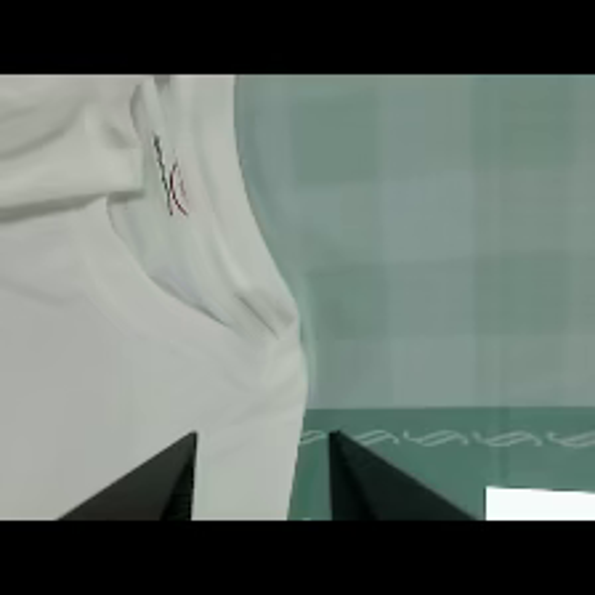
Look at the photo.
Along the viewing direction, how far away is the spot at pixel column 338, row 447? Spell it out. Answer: seven inches
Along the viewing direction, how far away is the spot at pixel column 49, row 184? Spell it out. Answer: thirteen inches
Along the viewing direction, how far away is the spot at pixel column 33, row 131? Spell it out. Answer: thirteen inches
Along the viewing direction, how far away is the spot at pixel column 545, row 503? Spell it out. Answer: thirteen inches
